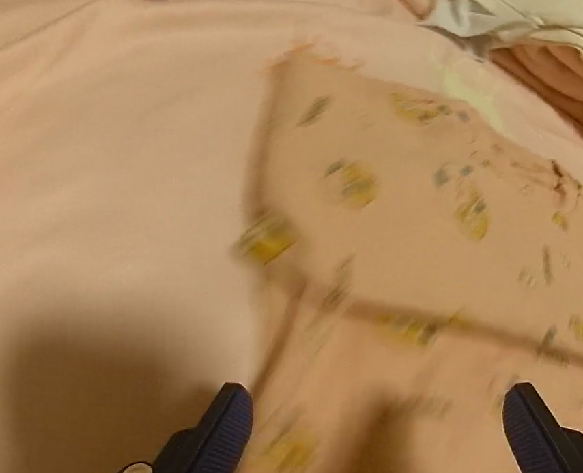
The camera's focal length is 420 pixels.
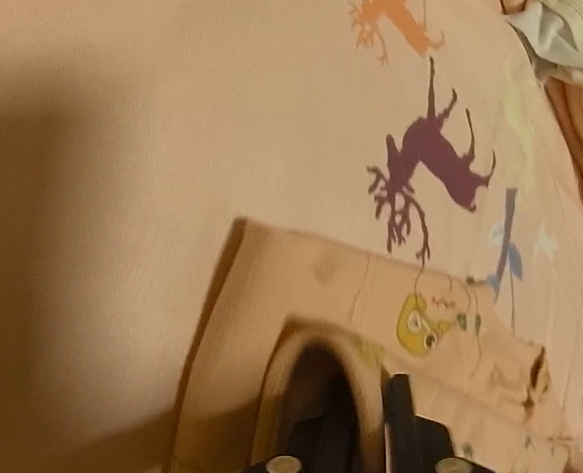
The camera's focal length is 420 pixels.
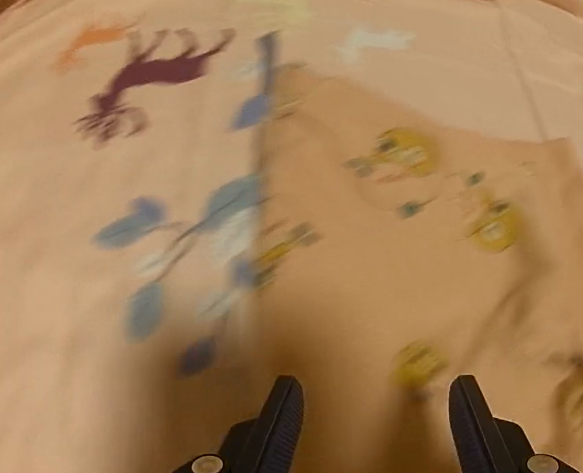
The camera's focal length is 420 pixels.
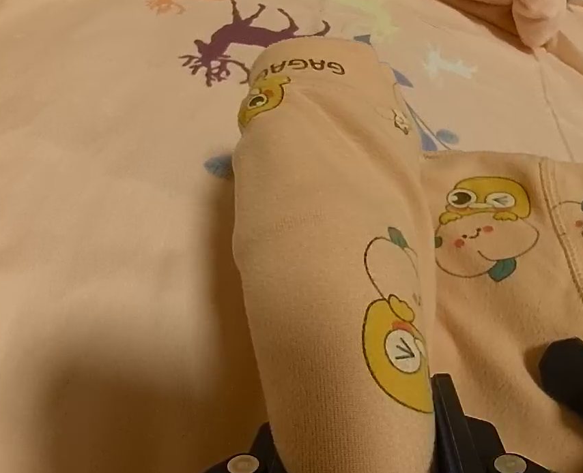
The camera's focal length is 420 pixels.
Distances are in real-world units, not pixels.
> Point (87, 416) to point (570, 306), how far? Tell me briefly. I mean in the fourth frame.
About 16.9 centimeters.
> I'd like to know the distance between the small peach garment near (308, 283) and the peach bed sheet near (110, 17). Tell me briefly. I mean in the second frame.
Looks like 10.3 centimeters.
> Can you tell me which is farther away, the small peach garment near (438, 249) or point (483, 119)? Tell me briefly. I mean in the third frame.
It would be point (483, 119).
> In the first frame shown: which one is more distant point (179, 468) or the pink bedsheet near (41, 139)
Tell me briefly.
The pink bedsheet near (41, 139) is farther.
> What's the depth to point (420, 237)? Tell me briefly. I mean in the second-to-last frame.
Estimated at 18.9 centimeters.
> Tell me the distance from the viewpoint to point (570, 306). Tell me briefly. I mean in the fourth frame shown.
Close to 11.5 centimeters.
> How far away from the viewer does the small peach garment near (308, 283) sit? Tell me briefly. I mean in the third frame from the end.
Its depth is about 13.5 centimeters.
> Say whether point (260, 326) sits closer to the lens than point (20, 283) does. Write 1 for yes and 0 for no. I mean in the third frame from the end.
0
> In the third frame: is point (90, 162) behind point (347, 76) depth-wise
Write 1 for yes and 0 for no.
0
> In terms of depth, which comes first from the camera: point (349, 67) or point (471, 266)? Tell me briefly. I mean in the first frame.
The closer one is point (471, 266).
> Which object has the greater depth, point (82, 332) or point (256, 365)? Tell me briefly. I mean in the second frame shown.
Farther: point (256, 365)
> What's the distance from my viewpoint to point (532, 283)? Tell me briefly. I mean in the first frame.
About 22.7 centimeters.
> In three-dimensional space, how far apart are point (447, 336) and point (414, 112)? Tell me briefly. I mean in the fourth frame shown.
Best guess: 18.8 centimeters.
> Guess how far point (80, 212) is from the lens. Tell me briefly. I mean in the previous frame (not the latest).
Roughly 21.2 centimeters.
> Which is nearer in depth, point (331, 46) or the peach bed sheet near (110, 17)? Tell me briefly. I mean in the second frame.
The closer one is the peach bed sheet near (110, 17).
